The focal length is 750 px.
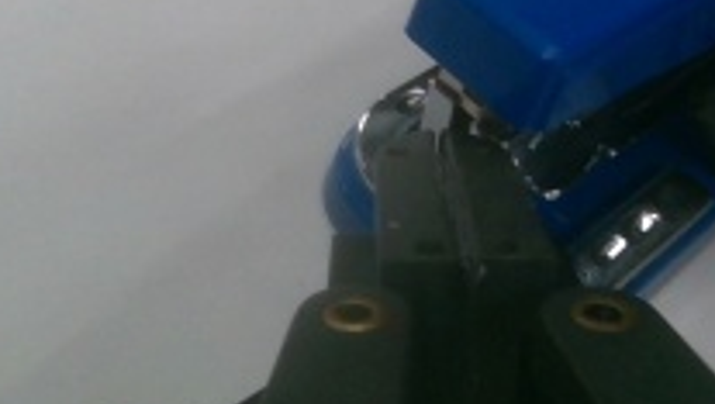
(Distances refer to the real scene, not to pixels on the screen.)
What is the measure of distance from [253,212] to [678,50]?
7.9cm

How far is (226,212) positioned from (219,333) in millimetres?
24

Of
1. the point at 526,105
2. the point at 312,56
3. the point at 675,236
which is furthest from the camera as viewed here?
the point at 312,56

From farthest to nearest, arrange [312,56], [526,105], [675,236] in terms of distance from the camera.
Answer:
[312,56]
[675,236]
[526,105]

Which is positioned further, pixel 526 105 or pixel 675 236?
pixel 675 236

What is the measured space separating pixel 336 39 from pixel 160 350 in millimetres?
79

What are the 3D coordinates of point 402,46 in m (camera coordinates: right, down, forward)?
(0.010, -0.035, 0.169)

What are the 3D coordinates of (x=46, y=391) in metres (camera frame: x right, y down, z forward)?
(-0.050, 0.030, 0.123)

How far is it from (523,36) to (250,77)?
8.5 cm

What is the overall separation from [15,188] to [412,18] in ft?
0.295

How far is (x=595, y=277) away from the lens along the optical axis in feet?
0.369

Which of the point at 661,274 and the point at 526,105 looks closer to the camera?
the point at 526,105

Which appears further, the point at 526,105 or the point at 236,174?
the point at 236,174

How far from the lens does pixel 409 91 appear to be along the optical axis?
13.1cm

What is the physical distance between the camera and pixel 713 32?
0.341 ft

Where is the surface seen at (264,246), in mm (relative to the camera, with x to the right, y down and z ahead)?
(-17, 8, 138)

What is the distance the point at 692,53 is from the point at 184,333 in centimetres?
9.1

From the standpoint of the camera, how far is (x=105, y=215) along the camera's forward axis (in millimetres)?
141

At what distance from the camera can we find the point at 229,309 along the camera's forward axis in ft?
0.432

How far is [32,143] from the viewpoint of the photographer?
0.149 meters

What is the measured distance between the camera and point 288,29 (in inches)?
6.68

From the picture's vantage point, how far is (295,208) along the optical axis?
0.143 metres

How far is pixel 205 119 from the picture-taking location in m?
0.154
